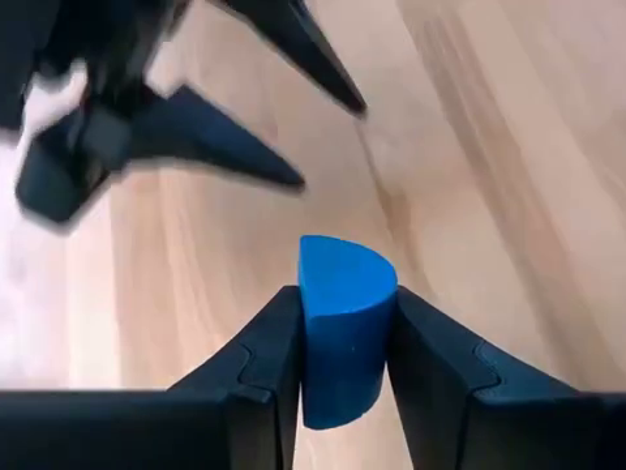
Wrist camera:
- How long is the blue block please?
A. 0.044 m B. 0.091 m C. 0.186 m
- A
